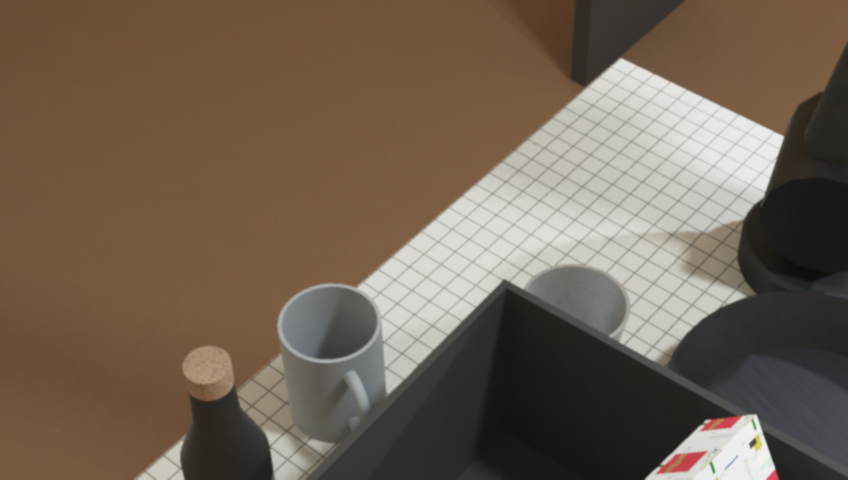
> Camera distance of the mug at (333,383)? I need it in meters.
approx. 1.09 meters
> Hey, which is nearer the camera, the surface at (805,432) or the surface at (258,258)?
the surface at (805,432)
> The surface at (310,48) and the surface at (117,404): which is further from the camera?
the surface at (310,48)
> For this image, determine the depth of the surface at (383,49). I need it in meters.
approx. 2.81 meters
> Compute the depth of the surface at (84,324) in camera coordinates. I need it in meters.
approx. 2.35 meters
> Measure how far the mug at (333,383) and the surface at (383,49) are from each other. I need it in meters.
approx. 1.78 meters
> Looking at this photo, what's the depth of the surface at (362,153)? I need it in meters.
approx. 2.61 meters
